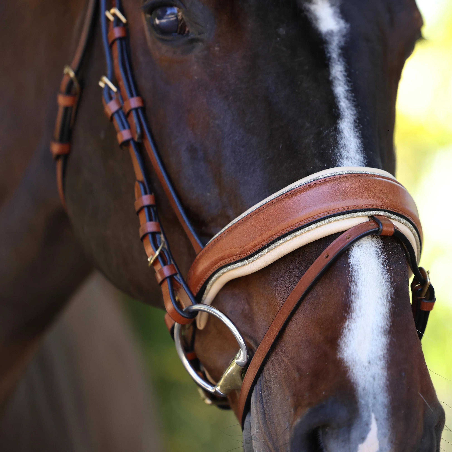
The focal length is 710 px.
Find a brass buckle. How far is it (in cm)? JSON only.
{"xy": [72, 77], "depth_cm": 65.5}
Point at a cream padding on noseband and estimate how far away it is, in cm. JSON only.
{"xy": [301, 237], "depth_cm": 49.8}
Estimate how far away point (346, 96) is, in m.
0.535
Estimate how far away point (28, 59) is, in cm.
74.0
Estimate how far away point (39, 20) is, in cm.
73.3
